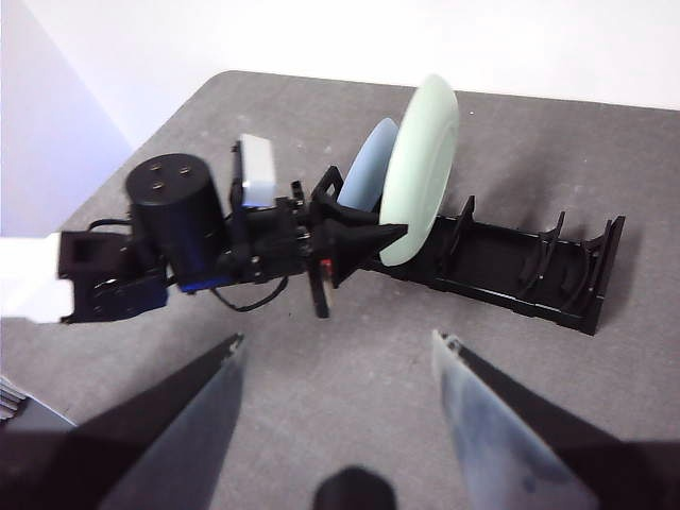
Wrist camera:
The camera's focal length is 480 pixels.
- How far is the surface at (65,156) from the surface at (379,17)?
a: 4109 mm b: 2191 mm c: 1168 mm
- c: 1168 mm
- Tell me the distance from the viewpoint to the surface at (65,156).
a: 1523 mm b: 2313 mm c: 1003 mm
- a: 1523 mm
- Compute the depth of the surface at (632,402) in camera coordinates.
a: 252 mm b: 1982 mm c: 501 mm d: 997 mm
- c: 501 mm
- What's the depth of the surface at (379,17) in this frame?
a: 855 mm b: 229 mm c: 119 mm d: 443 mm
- a: 855 mm
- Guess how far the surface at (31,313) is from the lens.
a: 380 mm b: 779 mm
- a: 380 mm
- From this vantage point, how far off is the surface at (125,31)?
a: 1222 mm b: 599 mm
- a: 1222 mm
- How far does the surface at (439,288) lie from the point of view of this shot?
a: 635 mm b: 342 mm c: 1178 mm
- a: 635 mm
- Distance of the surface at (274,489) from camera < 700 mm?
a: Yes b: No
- a: Yes
